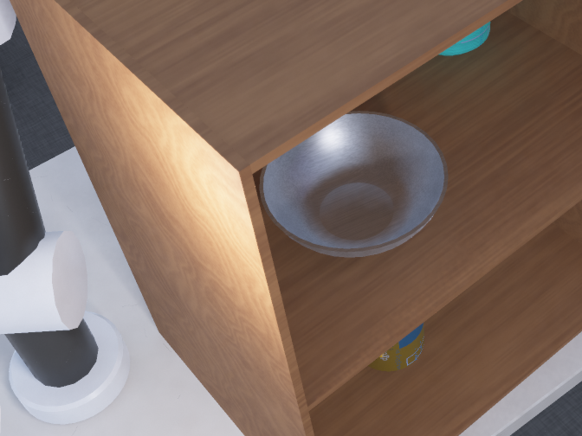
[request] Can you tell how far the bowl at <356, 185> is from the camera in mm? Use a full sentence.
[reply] The image puts the bowl at <356, 185> at a depth of 728 mm.
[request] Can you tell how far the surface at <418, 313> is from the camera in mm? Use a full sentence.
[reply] The image puts the surface at <418, 313> at a depth of 647 mm.
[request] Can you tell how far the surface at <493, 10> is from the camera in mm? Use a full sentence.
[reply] The image puts the surface at <493, 10> at a depth of 474 mm.
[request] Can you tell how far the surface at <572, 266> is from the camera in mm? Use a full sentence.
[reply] The image puts the surface at <572, 266> at a depth of 948 mm.
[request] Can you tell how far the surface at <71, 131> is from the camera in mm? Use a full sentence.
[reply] The image puts the surface at <71, 131> at a depth of 725 mm.
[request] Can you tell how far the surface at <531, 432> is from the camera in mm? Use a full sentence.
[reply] The image puts the surface at <531, 432> at a depth of 1751 mm.
